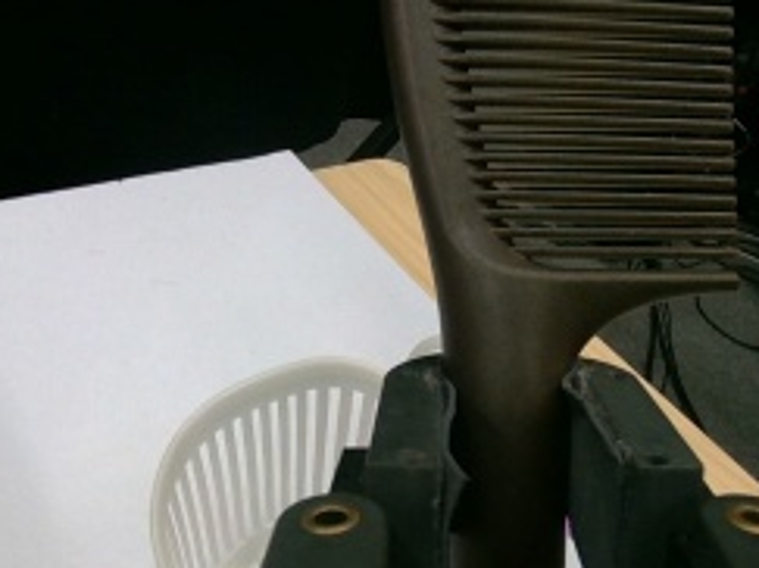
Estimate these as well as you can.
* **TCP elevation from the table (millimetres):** 180
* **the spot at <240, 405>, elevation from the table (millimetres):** 86
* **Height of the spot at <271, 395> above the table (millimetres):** 86
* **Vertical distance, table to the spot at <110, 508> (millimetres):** 0
